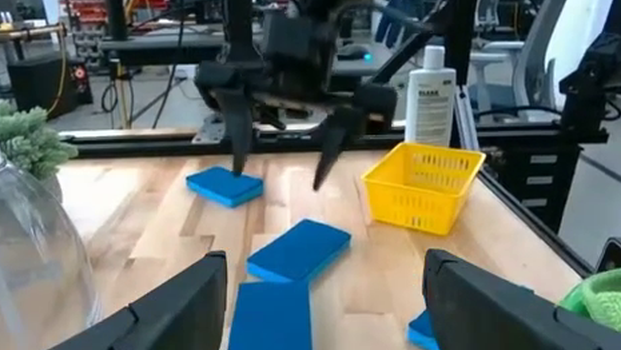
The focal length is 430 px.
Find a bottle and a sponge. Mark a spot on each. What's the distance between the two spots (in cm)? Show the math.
Bottle: pixel (432, 100), depth: about 61.9 cm
Sponge: pixel (291, 261), depth: about 43.3 cm
Difference across the image: about 28.5 cm
Depth difference = 61.9 - 43.3 = 18.6 cm
Total distance = sqrt(difference across the image^2 + depth difference^2) = sqrt(28.5^2 + 18.6^2) = 34.0 cm
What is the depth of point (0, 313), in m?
0.17
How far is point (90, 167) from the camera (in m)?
0.72
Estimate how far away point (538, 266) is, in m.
0.43
